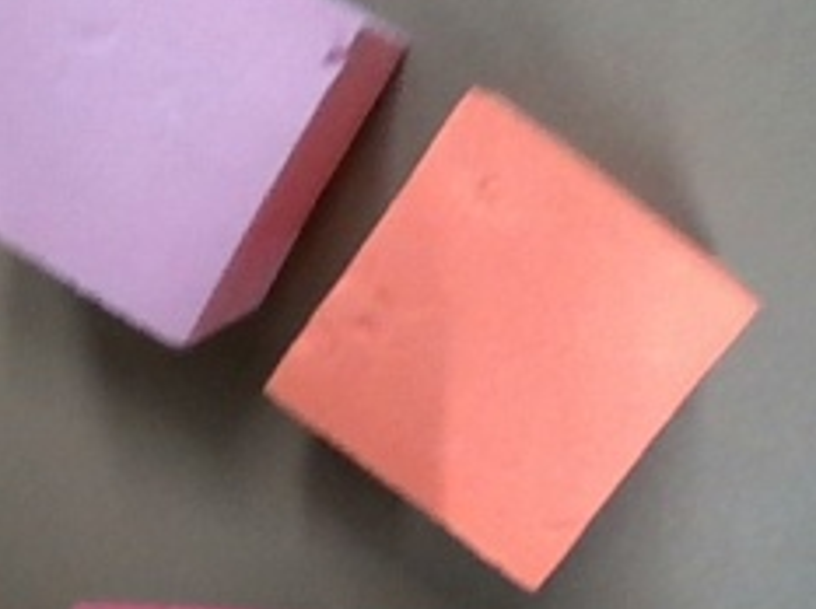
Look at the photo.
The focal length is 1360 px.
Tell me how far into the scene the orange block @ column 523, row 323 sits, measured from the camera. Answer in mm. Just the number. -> 226
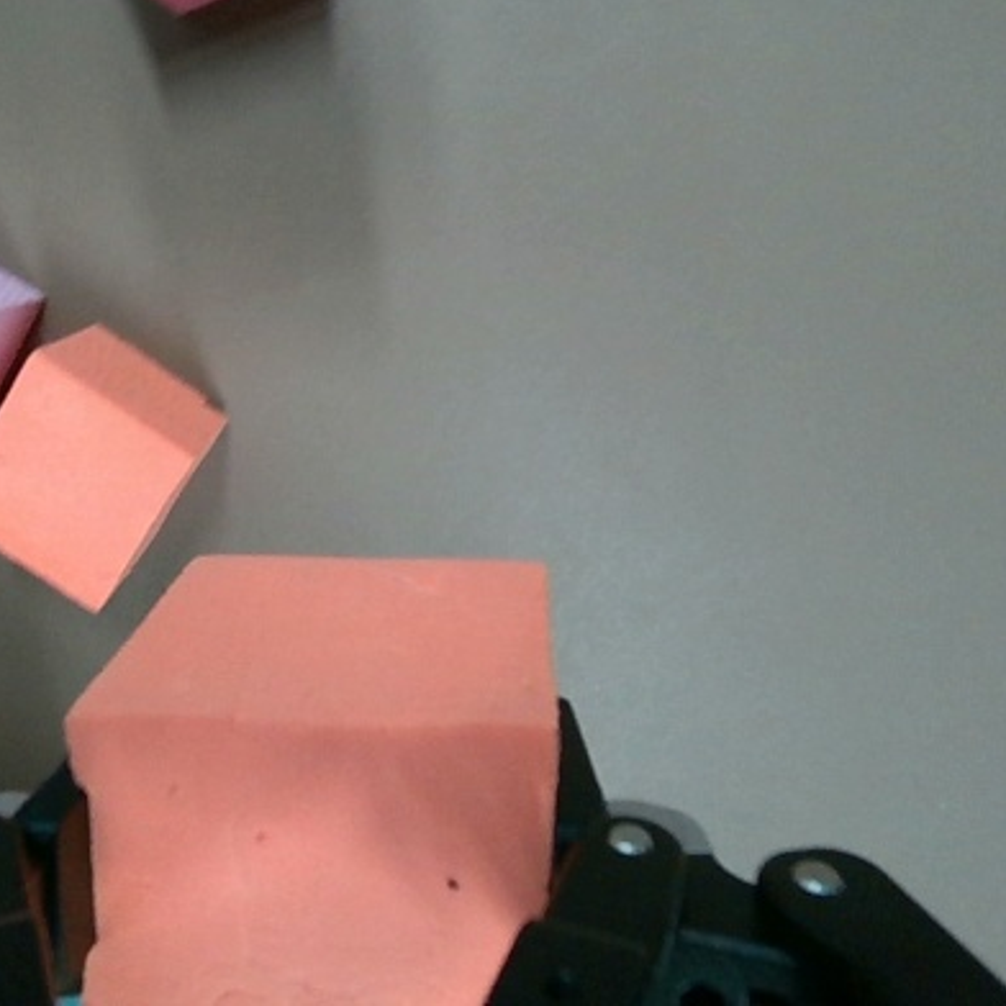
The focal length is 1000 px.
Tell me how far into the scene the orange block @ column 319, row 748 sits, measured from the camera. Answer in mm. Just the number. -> 118
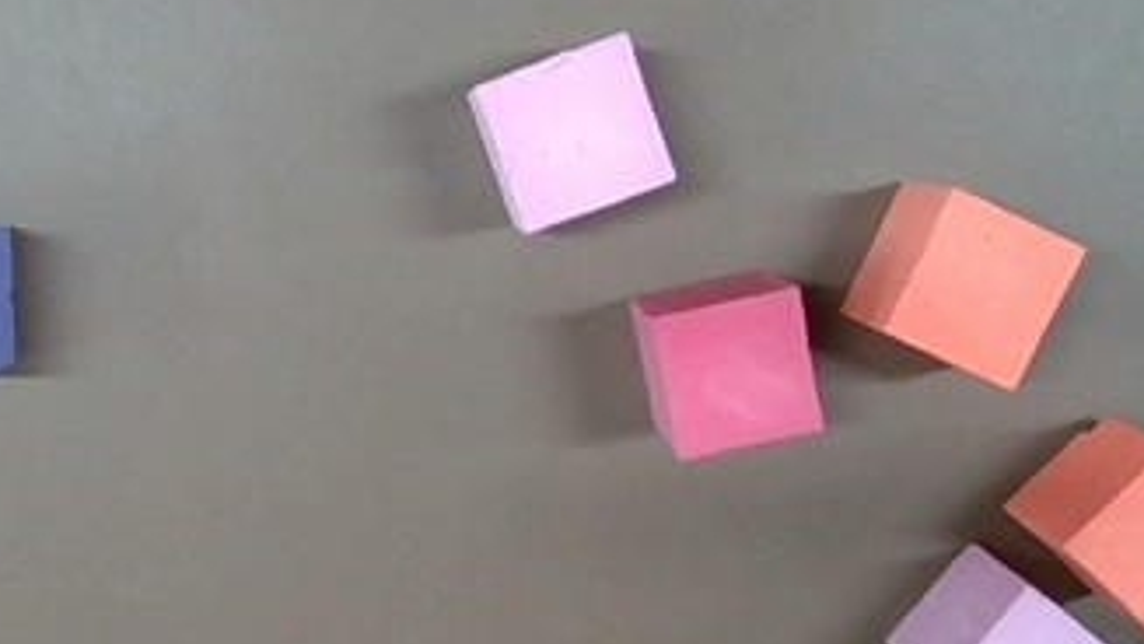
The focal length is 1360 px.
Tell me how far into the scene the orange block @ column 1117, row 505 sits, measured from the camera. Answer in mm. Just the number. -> 545
